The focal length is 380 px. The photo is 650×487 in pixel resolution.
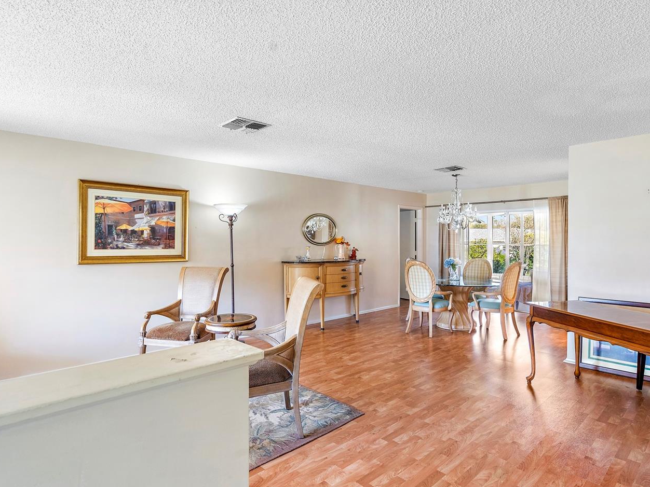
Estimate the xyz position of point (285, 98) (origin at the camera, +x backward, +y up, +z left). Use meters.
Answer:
(-2.67, 1.01, 0.28)

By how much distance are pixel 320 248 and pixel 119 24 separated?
453 centimetres

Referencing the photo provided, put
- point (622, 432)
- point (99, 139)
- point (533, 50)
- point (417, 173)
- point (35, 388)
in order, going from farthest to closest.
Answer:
point (417, 173)
point (99, 139)
point (622, 432)
point (533, 50)
point (35, 388)

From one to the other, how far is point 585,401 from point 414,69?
110 inches

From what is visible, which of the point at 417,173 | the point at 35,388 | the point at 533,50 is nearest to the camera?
the point at 35,388

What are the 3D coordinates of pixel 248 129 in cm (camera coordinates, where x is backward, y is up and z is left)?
(-337, 100, 67)

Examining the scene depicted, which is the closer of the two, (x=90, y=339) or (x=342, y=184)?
(x=90, y=339)

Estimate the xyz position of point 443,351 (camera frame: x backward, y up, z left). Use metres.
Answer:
(-4.40, -1.23, -1.36)

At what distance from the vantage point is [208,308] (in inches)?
157

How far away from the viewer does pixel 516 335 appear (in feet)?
16.8

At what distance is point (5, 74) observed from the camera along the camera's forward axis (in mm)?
2316

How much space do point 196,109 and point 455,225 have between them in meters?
4.49

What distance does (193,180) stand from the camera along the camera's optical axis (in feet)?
15.1

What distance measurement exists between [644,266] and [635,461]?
6.82 feet

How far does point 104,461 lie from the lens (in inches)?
33.6

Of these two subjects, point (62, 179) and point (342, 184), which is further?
point (342, 184)

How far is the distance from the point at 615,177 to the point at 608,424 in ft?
7.59

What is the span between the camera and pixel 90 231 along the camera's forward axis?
152 inches

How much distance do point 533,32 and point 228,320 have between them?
3.00 meters

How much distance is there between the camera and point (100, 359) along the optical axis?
3981 mm

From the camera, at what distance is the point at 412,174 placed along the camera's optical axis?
219 inches

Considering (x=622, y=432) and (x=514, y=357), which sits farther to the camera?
(x=514, y=357)

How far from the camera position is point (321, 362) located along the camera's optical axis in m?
4.01
